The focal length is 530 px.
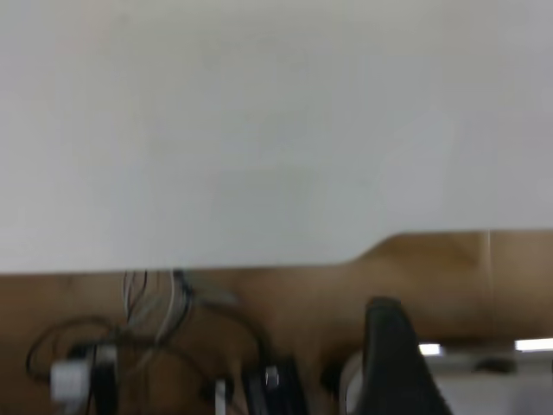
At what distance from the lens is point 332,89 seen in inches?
18.03

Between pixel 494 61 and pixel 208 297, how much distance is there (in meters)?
0.33

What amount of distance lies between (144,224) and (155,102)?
10.5cm

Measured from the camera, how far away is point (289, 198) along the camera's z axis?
17.77 inches

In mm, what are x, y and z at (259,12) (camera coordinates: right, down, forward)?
(-19, -174, 460)

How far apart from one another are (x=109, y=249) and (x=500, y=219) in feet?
1.09

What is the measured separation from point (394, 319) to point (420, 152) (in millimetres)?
366

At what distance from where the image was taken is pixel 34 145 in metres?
0.45

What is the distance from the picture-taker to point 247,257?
447 millimetres

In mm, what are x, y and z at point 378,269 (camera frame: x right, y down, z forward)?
(99, 58, 548)

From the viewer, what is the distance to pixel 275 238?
449 mm

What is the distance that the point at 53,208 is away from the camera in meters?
0.45

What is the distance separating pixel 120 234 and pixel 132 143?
78 millimetres

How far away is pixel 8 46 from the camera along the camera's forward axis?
0.45 meters

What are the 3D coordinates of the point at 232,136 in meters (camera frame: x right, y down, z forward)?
(-0.043, -0.067, 0.454)

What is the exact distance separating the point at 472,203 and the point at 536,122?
0.296 ft

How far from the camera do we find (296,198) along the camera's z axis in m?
0.45

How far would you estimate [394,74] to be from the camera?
1.509ft
